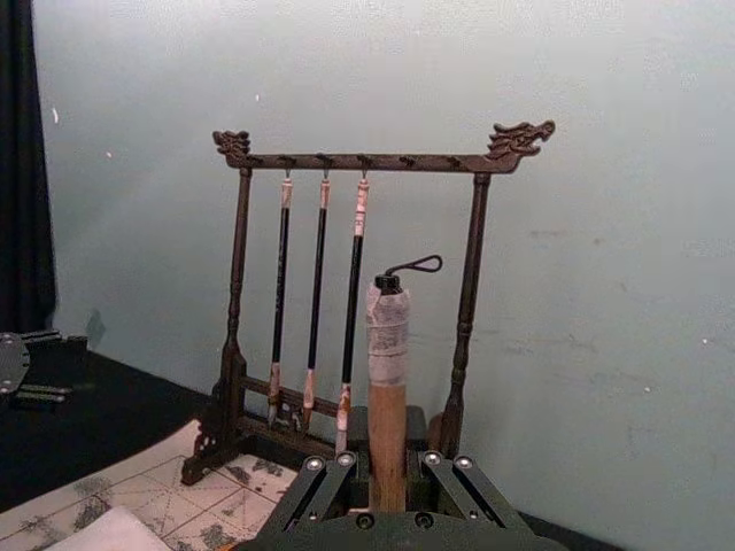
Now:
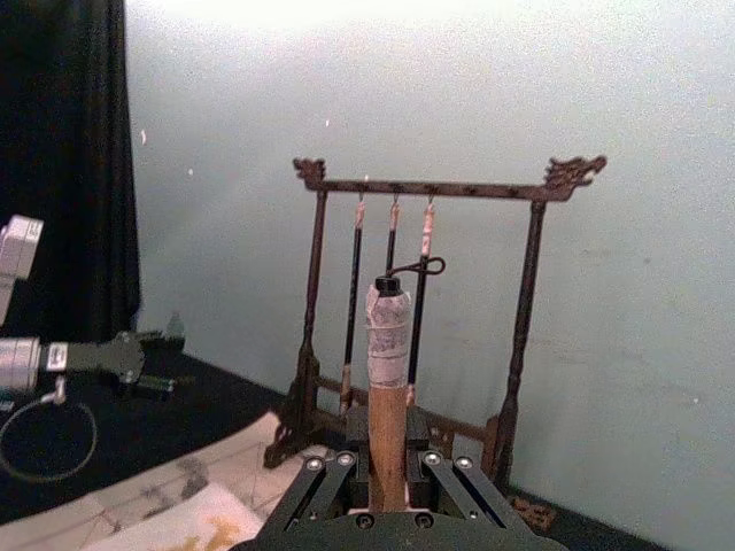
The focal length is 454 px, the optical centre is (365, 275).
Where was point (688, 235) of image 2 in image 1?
[639, 211]
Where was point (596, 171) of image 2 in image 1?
[544, 139]
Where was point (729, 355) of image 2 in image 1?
[682, 340]
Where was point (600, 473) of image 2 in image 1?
[550, 472]
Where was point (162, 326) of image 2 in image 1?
[79, 325]
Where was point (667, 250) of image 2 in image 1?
[618, 228]
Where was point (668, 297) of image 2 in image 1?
[619, 280]
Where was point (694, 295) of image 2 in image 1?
[645, 276]
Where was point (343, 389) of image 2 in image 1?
[272, 391]
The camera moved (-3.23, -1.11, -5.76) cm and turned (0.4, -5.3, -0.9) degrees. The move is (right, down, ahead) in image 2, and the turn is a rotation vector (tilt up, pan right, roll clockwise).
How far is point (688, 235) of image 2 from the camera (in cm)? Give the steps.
Match in image 1: (639, 211)
Lens distortion: small
Without the rotation = (639, 211) rotated by (-0.4, 5.3, 0.9) degrees = (701, 215)
Disparity in y = 215 - 235 = -20 px
Pixels from centre = 215 - 275 = -60 px
Depth = (focal length * move down - pixels from centre * move ahead) / disparity = (454 * (-1.11) - (-60) * (-5.76)) / (-20) = (-503.94 - 345.6) / (-20) = -849.54 / (-20) = 42.5 cm
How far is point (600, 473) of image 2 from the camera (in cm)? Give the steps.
Match in image 1: (550, 472)
Lens distortion: small
Without the rotation = (550, 472) rotated by (-0.4, 5.3, 0.9) degrees = (598, 488)
Disparity in y = 488 - 473 = 15 px
Pixels from centre = 488 - 275 = 213 px
Depth = (focal length * move down - pixels from centre * move ahead) / disparity = (454 * (-1.11) - 213 * (-5.76)) / 15 = (-503.94 - (-1226.88)) / 15 = 722.94 / 15 = 48.2 cm
